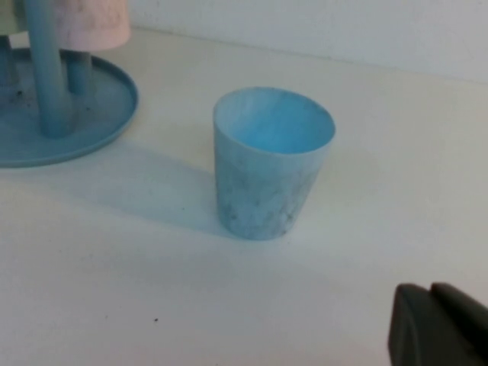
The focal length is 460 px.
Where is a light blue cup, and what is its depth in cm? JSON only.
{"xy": [271, 162], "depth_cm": 27.4}
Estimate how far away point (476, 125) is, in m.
0.498
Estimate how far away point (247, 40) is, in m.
0.566
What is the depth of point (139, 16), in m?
0.558
